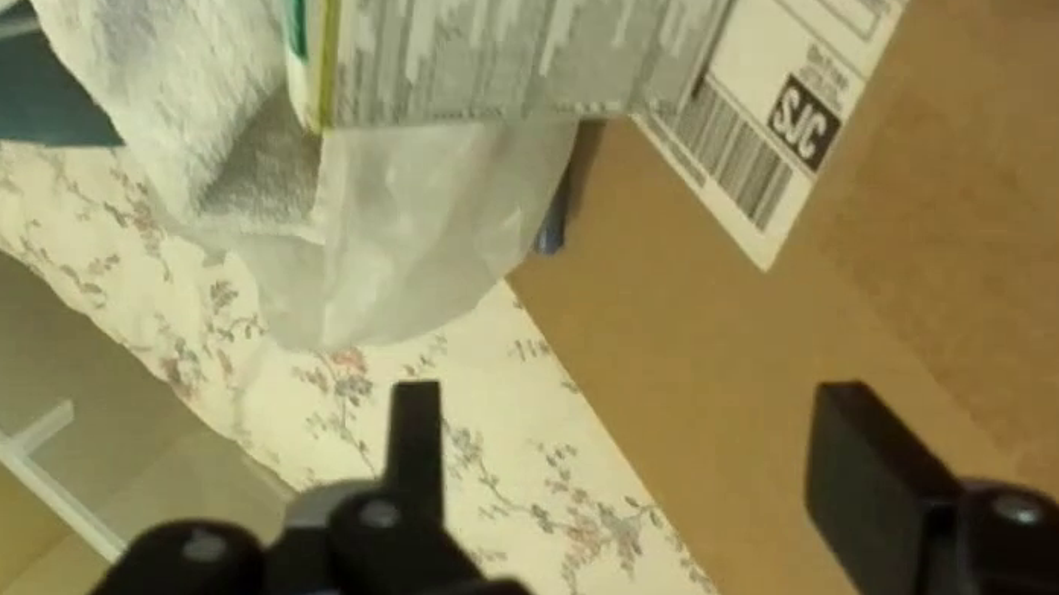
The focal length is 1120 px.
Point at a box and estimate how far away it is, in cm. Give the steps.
Position in the image: (501, 9)
Opposite edges: (289, 14), (722, 18)
Apparent size = sqrt((722 - 289)^2 + (18 - 14)^2) = 433 px
Physical size: about 10.8 cm
Distance from the camera = focal length * physical size / apparent size = 1120 * 10.8 / 433 = 27.9 cm
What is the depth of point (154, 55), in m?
0.279
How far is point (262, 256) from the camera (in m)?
0.358
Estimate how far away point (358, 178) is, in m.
0.313
